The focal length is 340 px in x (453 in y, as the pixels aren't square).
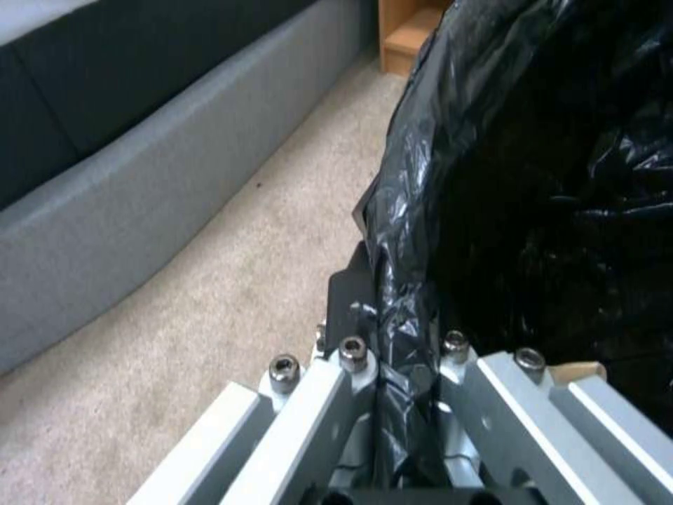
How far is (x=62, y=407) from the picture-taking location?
1.654 ft

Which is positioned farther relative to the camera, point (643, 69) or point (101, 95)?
point (101, 95)

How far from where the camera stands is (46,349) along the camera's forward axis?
556 millimetres

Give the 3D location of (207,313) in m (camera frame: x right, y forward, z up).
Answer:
(-0.211, 0.563, -0.070)

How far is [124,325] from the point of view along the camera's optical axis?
1.869ft

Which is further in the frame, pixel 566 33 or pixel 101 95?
pixel 101 95

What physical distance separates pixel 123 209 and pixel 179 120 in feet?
0.45

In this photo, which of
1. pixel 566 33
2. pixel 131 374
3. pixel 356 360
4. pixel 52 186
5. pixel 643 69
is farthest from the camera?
pixel 131 374

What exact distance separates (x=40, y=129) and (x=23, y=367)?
309mm

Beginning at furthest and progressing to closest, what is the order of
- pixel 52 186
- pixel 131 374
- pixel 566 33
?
1. pixel 131 374
2. pixel 52 186
3. pixel 566 33

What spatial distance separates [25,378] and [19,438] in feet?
0.27

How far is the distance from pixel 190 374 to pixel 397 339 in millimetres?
479

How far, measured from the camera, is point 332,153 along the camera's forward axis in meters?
0.75

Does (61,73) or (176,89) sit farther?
(176,89)

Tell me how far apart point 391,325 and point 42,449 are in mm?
596

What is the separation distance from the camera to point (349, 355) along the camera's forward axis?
9.7 cm

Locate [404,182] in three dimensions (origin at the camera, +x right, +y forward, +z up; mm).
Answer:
(23, 113, 18)

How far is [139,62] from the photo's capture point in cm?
48.9

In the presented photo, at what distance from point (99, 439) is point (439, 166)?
1.823 feet

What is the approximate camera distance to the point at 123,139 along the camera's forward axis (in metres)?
0.51

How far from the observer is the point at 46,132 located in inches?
17.42

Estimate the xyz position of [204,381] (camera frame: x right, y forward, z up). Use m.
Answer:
(-0.191, 0.498, -0.137)

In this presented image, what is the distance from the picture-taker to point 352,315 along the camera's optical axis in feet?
0.37
